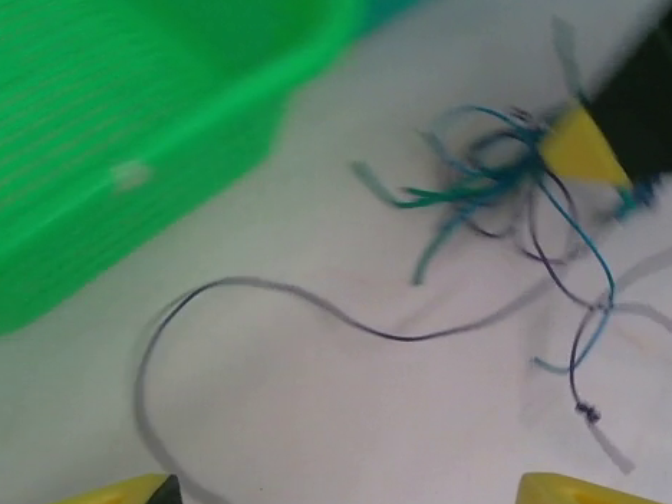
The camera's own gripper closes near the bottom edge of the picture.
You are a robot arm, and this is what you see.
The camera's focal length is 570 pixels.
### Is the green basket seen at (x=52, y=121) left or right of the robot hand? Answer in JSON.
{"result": "left"}

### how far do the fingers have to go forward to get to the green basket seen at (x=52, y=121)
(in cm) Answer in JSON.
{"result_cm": 24.4}

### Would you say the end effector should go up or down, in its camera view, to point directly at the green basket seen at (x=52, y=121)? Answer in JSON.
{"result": "up"}

